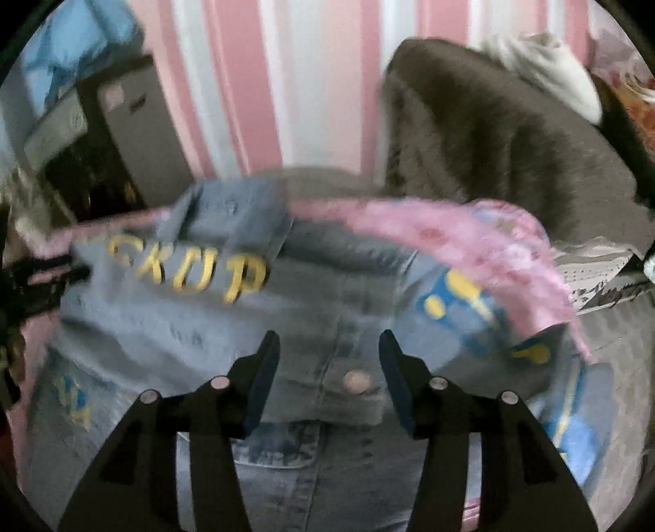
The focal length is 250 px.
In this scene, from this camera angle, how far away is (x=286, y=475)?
0.391 ft

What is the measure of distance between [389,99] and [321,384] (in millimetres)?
682

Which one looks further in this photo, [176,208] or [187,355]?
[176,208]

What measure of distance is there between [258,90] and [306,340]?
666 millimetres

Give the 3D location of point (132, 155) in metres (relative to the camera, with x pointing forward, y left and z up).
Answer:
(0.425, 0.476, 0.275)

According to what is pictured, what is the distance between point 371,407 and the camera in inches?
5.72

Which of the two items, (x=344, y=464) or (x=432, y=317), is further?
(x=432, y=317)

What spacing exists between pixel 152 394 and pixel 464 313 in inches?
8.02

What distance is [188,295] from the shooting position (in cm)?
18.7

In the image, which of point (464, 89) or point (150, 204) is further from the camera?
point (150, 204)

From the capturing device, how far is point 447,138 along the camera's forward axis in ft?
0.944

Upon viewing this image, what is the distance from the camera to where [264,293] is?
7.53 inches

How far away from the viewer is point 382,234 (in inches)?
9.87

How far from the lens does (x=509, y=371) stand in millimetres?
149

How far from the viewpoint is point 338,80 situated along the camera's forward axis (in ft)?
1.706

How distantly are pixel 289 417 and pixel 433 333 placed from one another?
0.389ft

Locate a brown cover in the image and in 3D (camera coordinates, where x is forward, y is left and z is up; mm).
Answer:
(490, 134), at (220, -192, 159)

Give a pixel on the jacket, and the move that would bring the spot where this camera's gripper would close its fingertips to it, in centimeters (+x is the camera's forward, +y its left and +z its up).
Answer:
(164,327), offset (4.3, 13.6, -1.2)

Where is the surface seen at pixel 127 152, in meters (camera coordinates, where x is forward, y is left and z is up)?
(0.406, 0.477, 0.277)
